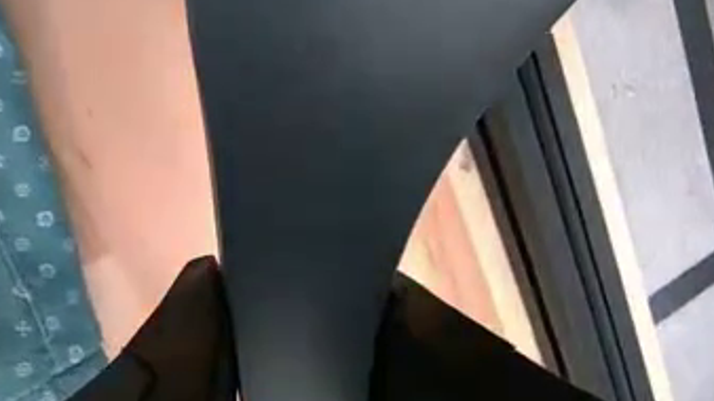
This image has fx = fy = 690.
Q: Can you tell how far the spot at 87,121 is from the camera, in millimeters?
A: Estimated at 142 millimeters.
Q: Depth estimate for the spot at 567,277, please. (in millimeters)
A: Roughly 208 millimeters.
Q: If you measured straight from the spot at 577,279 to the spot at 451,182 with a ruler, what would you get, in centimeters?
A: Around 4.8 centimeters.
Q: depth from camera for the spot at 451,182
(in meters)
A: 0.196 meters from the camera.
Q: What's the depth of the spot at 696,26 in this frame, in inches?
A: I'd estimate 55.3 inches.
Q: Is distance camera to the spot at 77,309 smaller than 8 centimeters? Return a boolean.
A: False
